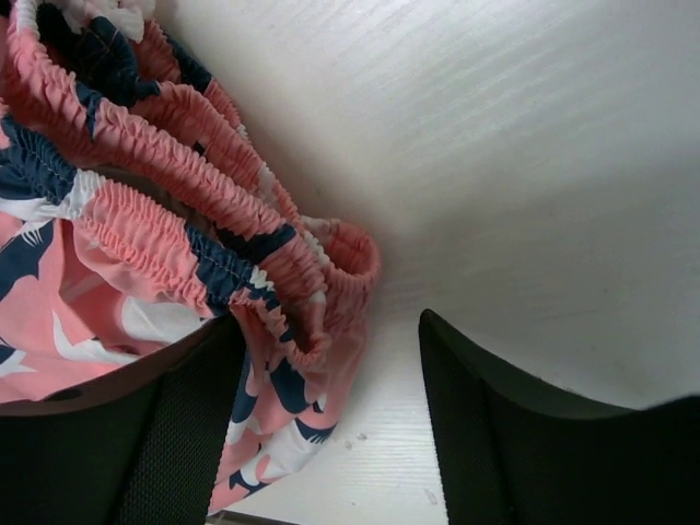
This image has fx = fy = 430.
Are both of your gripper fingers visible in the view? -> Yes, both are visible.
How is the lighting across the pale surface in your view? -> It is uneven, with brighter patches and soft, darker shadows.
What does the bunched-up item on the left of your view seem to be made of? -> It seems to be made of thin printed fabric with gathered, elasticated bands.
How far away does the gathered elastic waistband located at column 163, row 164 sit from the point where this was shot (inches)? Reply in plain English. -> Close to 4.3 inches.
